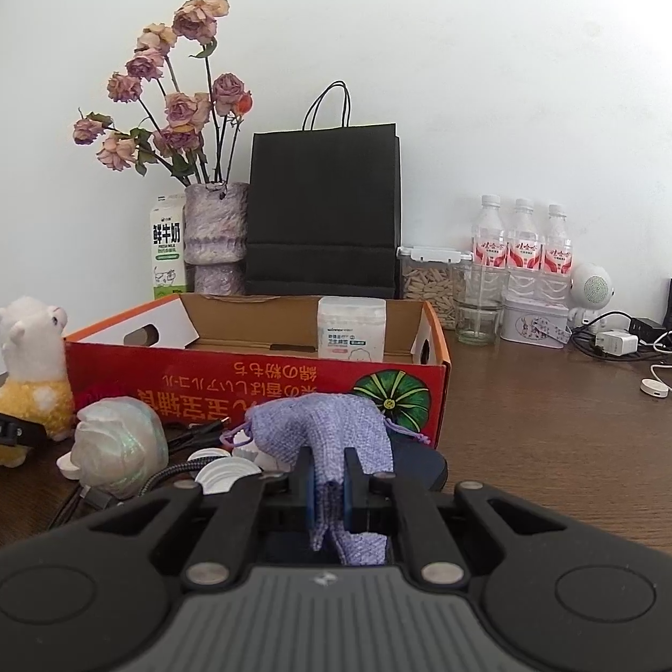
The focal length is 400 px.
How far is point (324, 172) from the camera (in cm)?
58.5
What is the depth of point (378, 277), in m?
0.607
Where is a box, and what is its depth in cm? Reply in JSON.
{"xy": [208, 387], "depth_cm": 28.5}
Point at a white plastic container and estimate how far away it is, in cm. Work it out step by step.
Location: (351, 324)
Edges: (318, 327), (384, 330)
Size in the image = √((384 - 318)² + (330 - 327)²) = 66 px
Physical size ≈ 6.3 cm
Depth = focal length × physical size / size in the image = 400 × 6.3 / 66 = 38.2 cm
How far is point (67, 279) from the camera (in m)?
0.927
